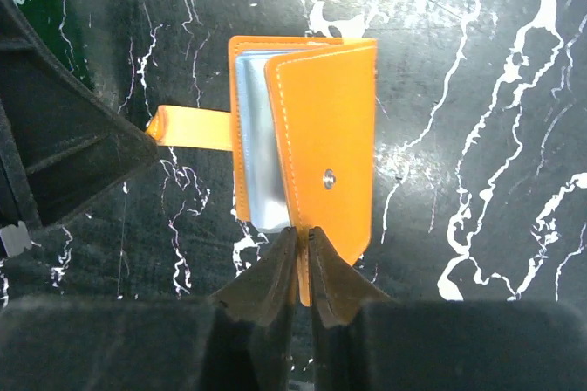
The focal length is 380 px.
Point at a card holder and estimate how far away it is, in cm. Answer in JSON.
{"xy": [298, 120], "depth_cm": 14.2}
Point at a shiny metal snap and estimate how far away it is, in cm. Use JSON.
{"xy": [329, 177], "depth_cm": 16.5}
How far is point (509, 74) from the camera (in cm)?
19.6
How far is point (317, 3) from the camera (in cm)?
18.6
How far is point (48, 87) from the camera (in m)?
0.135
